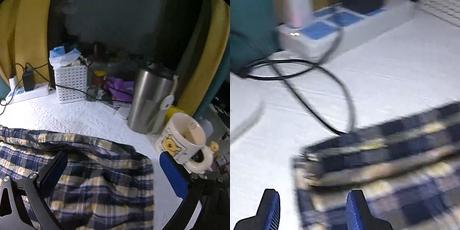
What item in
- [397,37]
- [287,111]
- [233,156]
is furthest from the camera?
[397,37]

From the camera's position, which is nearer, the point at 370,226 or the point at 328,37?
the point at 370,226

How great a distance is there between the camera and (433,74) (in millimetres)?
274

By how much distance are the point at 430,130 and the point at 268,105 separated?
0.14 m

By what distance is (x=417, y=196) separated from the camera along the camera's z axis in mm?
168

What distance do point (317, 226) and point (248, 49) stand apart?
18.9 cm

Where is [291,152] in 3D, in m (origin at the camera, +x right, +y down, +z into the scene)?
(-0.041, 0.029, 0.200)

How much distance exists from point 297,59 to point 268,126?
0.09 metres

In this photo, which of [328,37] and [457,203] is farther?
[328,37]

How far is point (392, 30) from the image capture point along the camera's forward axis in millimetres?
337

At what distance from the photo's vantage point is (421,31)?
33.9cm

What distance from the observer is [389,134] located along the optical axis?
0.577 feet

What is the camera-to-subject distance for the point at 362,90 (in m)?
0.25

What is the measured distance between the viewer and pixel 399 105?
239 mm

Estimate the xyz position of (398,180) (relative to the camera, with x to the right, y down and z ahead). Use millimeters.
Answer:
(37, 45, 177)

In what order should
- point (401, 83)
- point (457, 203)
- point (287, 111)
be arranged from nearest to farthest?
point (457, 203) → point (287, 111) → point (401, 83)

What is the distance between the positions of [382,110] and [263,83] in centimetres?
12.0

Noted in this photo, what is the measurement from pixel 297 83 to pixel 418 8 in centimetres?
25.6

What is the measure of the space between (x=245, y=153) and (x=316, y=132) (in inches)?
2.35

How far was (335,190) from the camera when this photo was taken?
170 mm

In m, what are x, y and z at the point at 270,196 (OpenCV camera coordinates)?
(-0.031, 0.035, 0.105)

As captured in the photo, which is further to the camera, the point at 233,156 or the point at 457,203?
the point at 233,156

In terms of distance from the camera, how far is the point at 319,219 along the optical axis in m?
0.16
